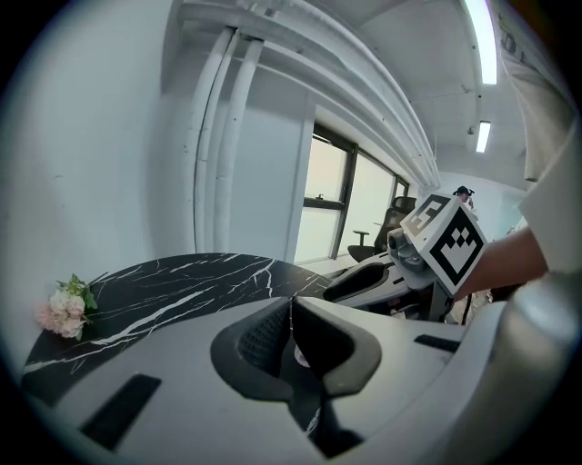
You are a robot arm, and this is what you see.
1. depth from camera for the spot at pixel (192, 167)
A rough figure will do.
Roughly 0.56 metres from the viewpoint.
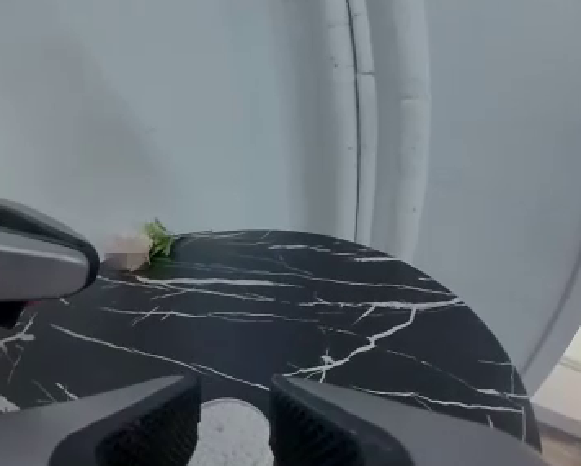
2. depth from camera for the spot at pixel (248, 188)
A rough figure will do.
Roughly 0.90 metres from the viewpoint.
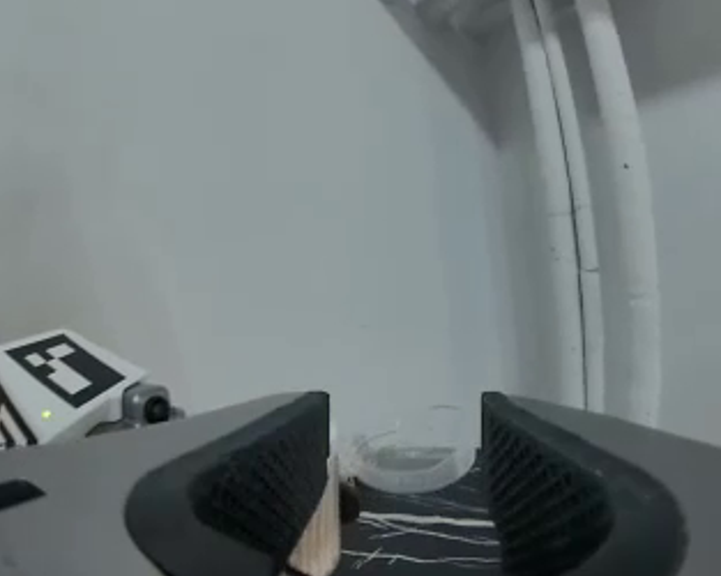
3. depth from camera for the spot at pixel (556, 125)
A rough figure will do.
Roughly 0.78 metres from the viewpoint.
